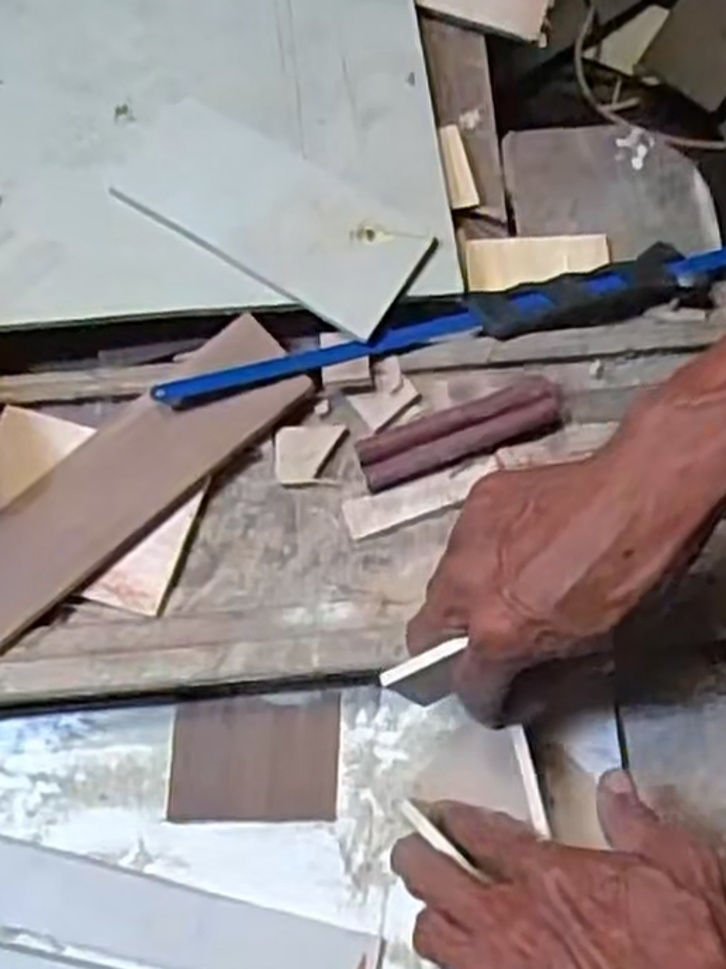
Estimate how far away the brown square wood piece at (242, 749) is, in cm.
47.2
